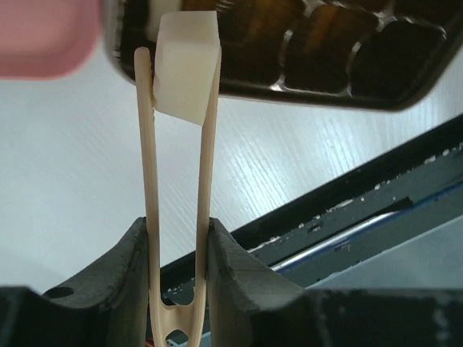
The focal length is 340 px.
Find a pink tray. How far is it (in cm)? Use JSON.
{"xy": [17, 33], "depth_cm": 18.6}
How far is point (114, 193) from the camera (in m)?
0.275
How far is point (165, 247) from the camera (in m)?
0.332
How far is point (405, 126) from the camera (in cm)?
28.9
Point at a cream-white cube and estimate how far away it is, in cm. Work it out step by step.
Location: (189, 44)
Edge pixels: (180, 117), (192, 11)
Span in the image = √((192 - 180)² + (117 - 11)²) = 107 px
True span ≈ 3.1 cm
Depth = focal length × true span / span in the image = 340 × 3.1 / 107 = 9.9 cm
